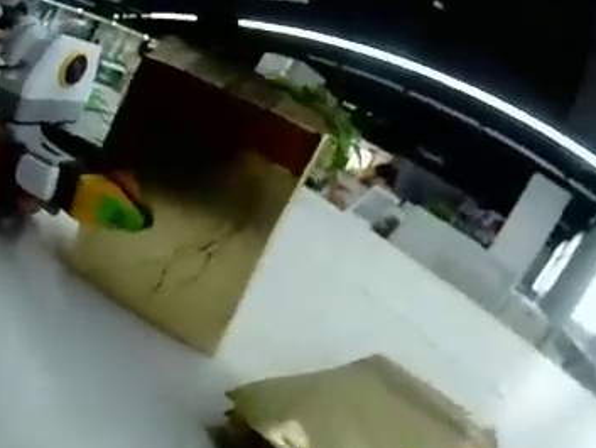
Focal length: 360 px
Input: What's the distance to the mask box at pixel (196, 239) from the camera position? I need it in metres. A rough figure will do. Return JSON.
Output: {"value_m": 0.2}
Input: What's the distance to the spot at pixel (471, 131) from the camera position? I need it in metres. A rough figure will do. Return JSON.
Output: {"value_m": 4.8}
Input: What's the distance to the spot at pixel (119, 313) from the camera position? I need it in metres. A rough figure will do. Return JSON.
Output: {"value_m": 0.2}
